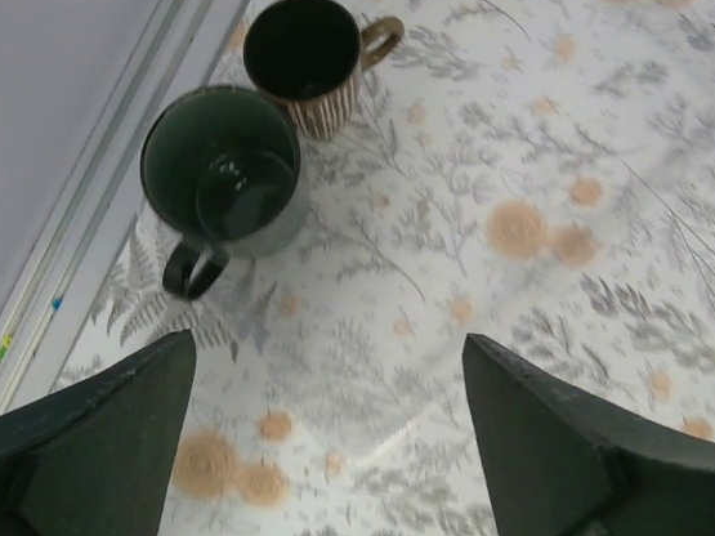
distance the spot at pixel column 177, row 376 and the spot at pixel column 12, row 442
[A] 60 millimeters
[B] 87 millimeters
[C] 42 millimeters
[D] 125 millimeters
A
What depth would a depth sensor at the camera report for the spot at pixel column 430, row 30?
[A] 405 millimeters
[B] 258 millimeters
A
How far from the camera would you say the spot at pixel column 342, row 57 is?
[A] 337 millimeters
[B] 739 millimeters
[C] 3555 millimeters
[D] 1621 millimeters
A
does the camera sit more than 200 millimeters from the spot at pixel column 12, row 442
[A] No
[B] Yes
A
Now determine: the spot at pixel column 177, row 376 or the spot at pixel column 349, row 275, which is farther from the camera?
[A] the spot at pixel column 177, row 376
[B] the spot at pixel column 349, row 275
B
